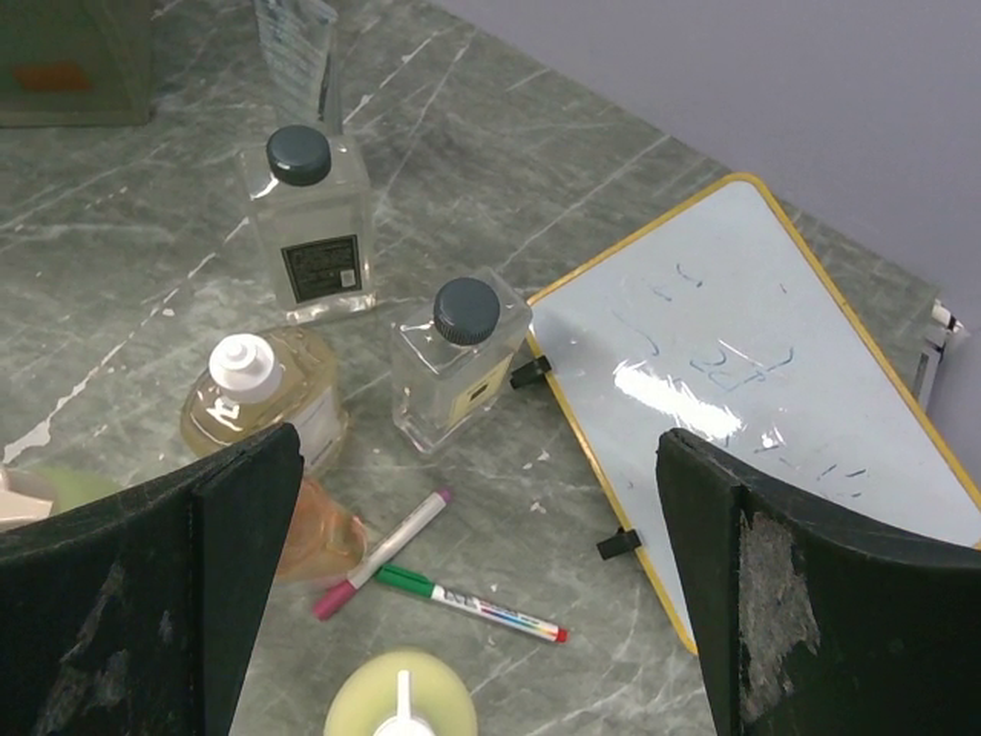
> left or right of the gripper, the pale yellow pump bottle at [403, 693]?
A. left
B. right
A
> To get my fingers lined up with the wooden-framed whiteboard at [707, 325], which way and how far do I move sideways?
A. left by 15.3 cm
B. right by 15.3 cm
B
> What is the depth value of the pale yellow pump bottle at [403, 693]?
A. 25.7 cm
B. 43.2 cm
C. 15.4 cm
A
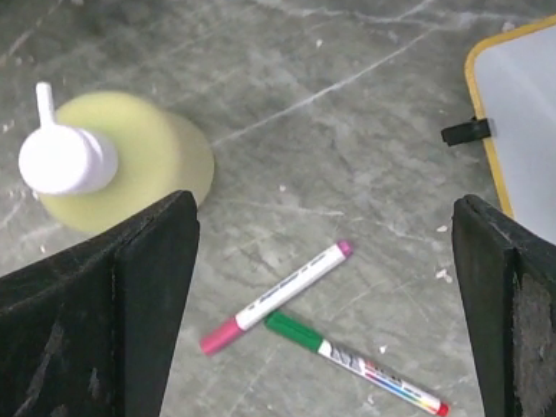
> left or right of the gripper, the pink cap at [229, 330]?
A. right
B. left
B
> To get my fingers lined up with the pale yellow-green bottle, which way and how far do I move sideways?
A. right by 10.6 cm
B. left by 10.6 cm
B
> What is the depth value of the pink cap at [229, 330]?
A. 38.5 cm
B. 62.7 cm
A
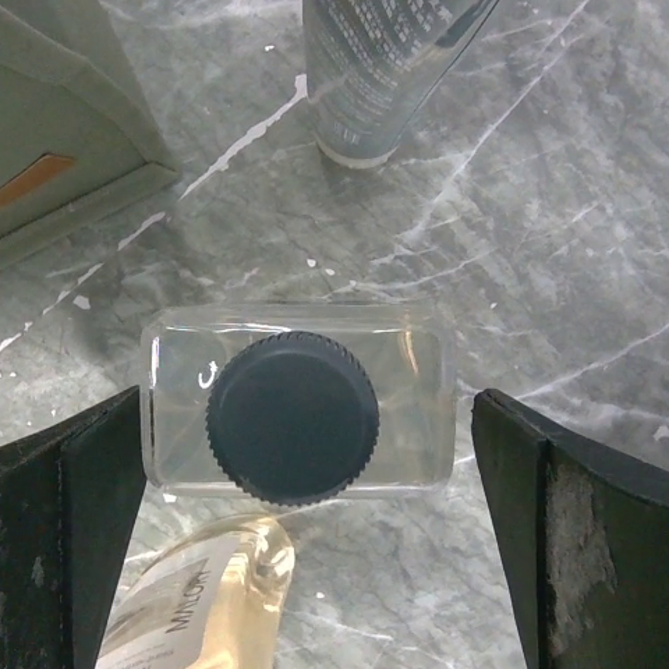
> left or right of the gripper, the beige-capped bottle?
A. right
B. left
B
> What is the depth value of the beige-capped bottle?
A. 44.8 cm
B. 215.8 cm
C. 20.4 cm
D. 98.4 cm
C
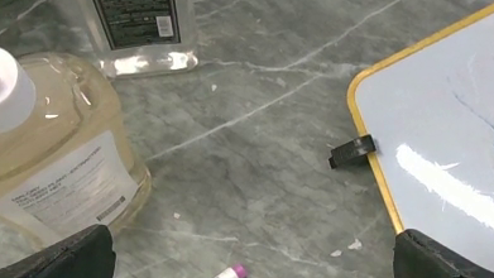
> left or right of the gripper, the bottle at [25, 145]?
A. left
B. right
A
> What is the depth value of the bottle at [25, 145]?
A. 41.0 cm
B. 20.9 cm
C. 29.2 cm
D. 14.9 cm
B
